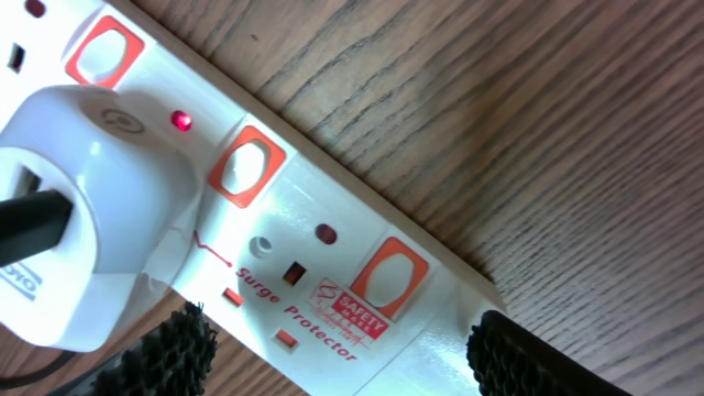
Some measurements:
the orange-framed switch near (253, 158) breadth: 22 millimetres
